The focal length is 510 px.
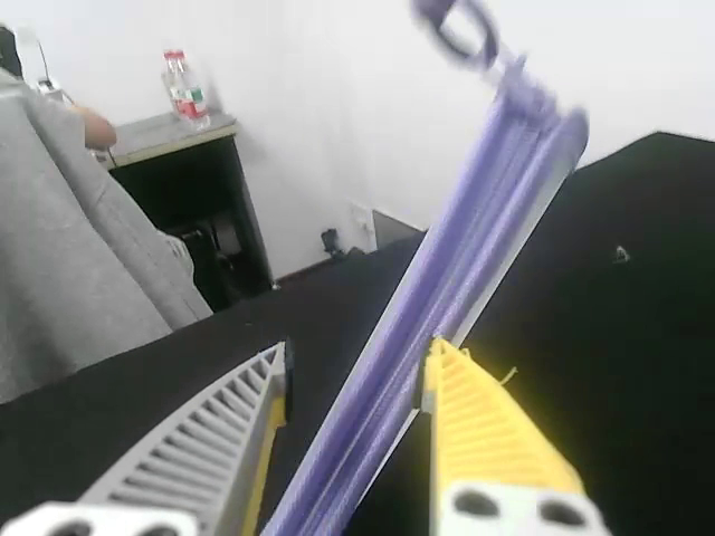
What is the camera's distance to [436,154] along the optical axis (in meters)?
1.10

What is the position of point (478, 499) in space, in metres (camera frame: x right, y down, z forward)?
(0.020, 0.035, 0.076)

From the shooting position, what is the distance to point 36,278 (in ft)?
1.63

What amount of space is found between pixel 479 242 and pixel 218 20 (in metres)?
1.62

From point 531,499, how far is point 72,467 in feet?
1.17

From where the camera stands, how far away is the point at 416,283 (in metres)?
0.14

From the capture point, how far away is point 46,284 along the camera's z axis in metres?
0.50

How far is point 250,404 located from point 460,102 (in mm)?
961

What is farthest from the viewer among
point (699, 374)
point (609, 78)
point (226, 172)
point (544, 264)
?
point (226, 172)

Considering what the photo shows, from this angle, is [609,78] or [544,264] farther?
[609,78]

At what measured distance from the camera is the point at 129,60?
1.57 m

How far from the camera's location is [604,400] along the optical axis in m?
0.31

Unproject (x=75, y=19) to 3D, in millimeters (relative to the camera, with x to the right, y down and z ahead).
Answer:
(-793, -712, 1502)

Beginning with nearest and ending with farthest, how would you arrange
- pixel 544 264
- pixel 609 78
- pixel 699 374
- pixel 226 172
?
pixel 699 374 → pixel 544 264 → pixel 609 78 → pixel 226 172

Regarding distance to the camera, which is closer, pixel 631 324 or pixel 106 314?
pixel 631 324

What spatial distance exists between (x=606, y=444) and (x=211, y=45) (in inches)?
62.25

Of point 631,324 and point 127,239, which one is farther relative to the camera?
point 127,239

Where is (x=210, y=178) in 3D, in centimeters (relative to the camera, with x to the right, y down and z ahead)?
(-39.8, -24.6, 151.5)

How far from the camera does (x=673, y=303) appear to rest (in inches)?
14.95

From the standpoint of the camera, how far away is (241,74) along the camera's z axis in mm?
1580

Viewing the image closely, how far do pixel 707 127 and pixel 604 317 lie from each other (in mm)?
401

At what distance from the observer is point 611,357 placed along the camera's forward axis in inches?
13.50

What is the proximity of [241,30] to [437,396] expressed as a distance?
1.64 metres
